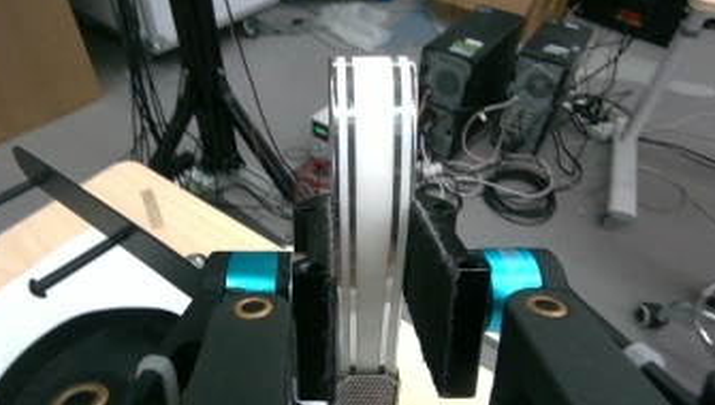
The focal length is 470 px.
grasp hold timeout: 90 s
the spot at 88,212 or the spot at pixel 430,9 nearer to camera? The spot at 88,212
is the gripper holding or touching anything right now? Yes, it has an upright white object with shiny silver stripes between its black padded jaws.
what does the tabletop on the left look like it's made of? Light wood or wood laminate
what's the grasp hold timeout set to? 90 s
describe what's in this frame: A black gripper with teal bands has a white and silver object between its jaws, with a wooden table, a black stand, computer towers and tangled cables on a grey floor behind it.
